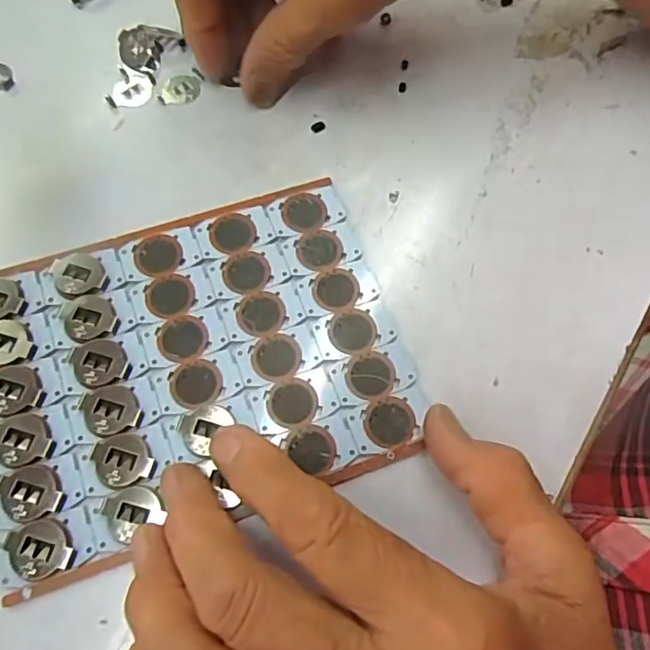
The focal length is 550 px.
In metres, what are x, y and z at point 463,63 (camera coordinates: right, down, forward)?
(0.066, -0.125, 0.264)

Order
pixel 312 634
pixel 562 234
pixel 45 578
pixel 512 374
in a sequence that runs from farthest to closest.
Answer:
pixel 562 234, pixel 512 374, pixel 45 578, pixel 312 634

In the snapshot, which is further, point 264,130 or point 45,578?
point 264,130

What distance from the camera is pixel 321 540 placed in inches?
5.64

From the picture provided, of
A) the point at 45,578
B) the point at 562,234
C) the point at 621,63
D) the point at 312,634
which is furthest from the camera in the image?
the point at 621,63

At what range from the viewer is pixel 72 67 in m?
0.25

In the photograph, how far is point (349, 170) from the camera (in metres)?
0.24

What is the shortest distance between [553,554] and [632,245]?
0.13 metres

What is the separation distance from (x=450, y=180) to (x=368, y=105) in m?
0.05

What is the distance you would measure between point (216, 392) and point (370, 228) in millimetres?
91

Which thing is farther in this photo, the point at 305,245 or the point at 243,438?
the point at 305,245

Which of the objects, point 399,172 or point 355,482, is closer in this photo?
point 355,482

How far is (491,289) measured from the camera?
0.22 metres

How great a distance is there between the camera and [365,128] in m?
0.25

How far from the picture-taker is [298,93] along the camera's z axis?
251 mm

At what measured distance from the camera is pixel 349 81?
0.833ft

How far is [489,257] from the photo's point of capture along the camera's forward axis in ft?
0.74

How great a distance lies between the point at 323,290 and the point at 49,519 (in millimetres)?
122

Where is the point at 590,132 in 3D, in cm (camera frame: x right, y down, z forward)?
(12.0, -8.7, 25.0)

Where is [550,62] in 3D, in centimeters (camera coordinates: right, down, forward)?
(10.8, -12.6, 26.5)

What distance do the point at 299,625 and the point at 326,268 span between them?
12.6cm

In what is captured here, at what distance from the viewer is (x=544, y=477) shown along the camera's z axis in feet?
0.64

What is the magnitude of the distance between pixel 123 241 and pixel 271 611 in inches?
5.79
